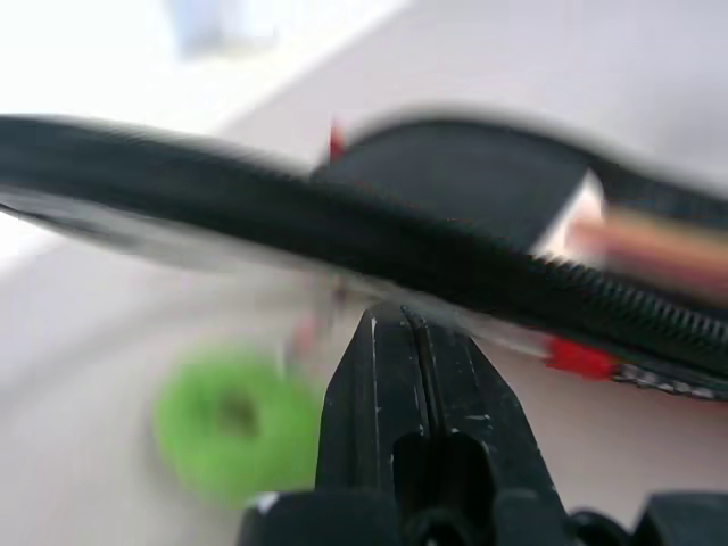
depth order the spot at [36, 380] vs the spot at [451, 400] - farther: spot at [36, 380]
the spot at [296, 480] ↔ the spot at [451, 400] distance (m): 0.109
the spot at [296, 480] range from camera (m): 0.157
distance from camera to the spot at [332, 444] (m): 0.065
